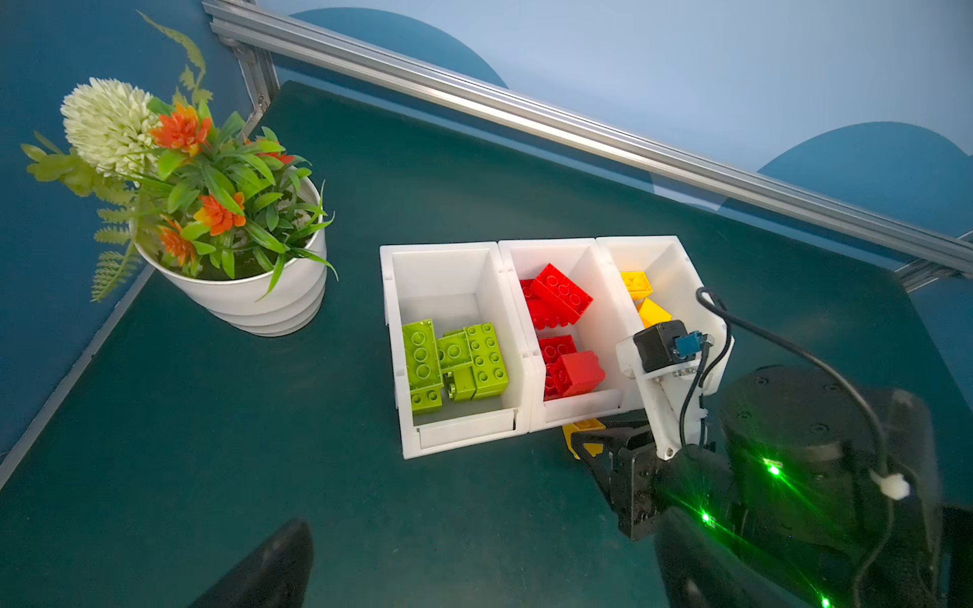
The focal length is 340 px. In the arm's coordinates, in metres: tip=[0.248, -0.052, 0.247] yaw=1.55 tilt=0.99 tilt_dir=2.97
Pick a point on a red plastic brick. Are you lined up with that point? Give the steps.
Red plastic brick: pixel (552, 286)
Spot straight below the gripper: (415, 533)
Gap right in the image ≈ 0.127 m
Gap up in the image ≈ 0.225 m
Image right, in the arm's axes = (cos(yaw), sin(yaw)) = (cos(1.55), sin(1.55)) = (0.021, 1.000)
Image up, in the arm's axes = (-sin(yaw), cos(yaw)) = (-1.000, 0.021)
Move = gap right * image right + gap up * image up = 0.127 * (0.021, 1.000) + 0.225 * (-1.000, 0.021) = (-0.222, 0.132) m
Goal = tip + move = (0.248, -0.052) + (-0.222, 0.132) = (0.026, 0.080) m
Distance to move = sqrt((-0.222)^2 + 0.132^2) = 0.258 m
Lined up (within 0.02 m)? 0.258 >= 0.02, so no
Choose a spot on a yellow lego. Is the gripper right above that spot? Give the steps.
Yellow lego: pixel (653, 309)
Spot straight below the gripper: (415, 533)
Gap right in the image ≈ 0.265 m
Gap up in the image ≈ 0.222 m
Image right, in the arm's axes = (cos(yaw), sin(yaw)) = (cos(1.55), sin(1.55)) = (0.021, 1.000)
Image up, in the arm's axes = (-sin(yaw), cos(yaw)) = (-1.000, 0.021)
Move = gap right * image right + gap up * image up = 0.265 * (0.021, 1.000) + 0.222 * (-1.000, 0.021) = (-0.216, 0.270) m
Goal = tip + move = (0.248, -0.052) + (-0.216, 0.270) = (0.032, 0.218) m
Distance to move = sqrt((-0.216)^2 + 0.270^2) = 0.346 m
Lined up (within 0.02 m)? 0.346 >= 0.02, so no
